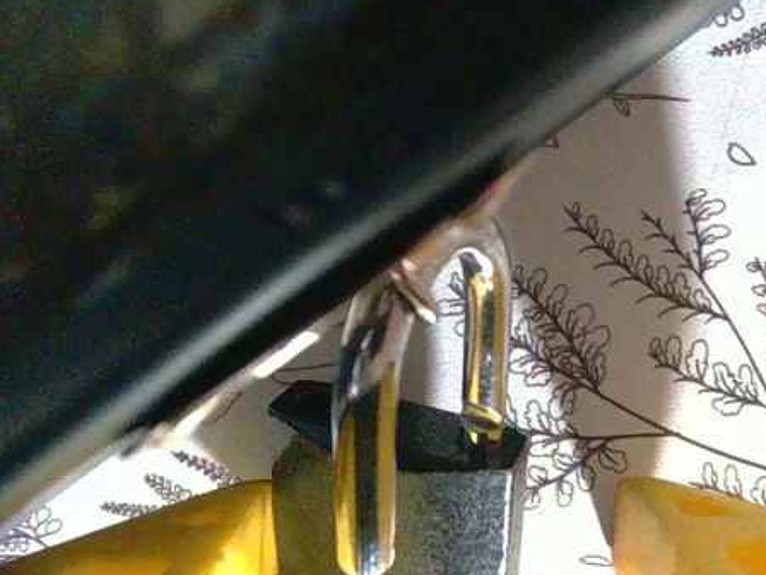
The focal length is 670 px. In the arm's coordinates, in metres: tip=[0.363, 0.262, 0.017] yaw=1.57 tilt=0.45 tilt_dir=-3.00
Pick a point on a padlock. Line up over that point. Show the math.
Padlock: at (395, 497)
Spot straight below the gripper: (449, 510)
Gap right in the picture ~ -0.006 m
Gap up in the picture ~ 0.006 m
Picture right, in the arm's axes = (cos(yaw), sin(yaw)) = (cos(1.57), sin(1.57)) = (0.001, 1.000)
Picture up, in the arm's axes = (-sin(yaw), cos(yaw)) = (-1.000, 0.001)
Move = gap right * picture right + gap up * picture up = -0.006 * (0.001, 1.000) + 0.006 * (-1.000, 0.001) = (-0.006, -0.006) m
Target = tip + move = (0.363, 0.262) + (-0.006, -0.006) = (0.357, 0.256) m
Distance to move = sqrt((-0.006)**2 + (-0.006)**2) = 0.008 m
Already lined up (within 0.02 m)? 0.008 < 0.02, so yes
